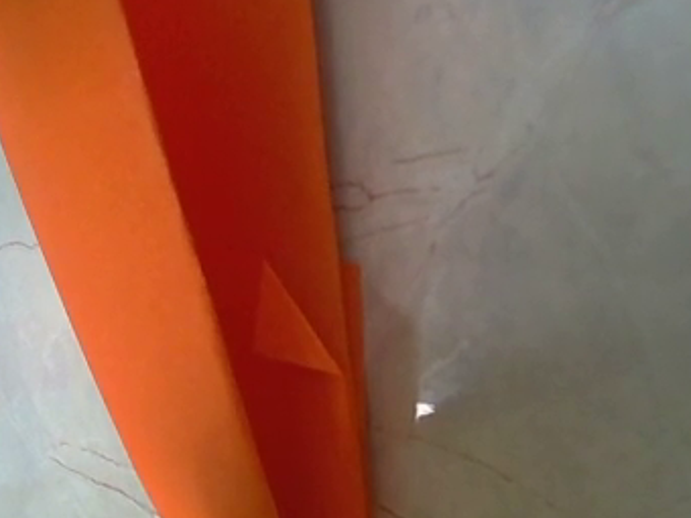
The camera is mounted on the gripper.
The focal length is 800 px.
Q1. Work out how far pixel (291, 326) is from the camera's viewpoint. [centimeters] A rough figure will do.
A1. 7

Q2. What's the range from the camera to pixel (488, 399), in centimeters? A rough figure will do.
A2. 6

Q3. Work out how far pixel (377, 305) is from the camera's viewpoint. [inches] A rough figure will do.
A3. 3

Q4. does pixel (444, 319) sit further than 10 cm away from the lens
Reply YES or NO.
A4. NO.

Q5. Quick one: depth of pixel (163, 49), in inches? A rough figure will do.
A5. 3

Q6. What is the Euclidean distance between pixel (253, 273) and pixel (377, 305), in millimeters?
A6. 11

